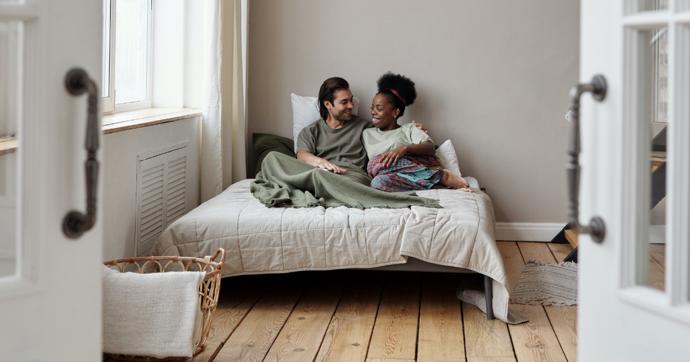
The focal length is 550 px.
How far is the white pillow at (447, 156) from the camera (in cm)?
335.2
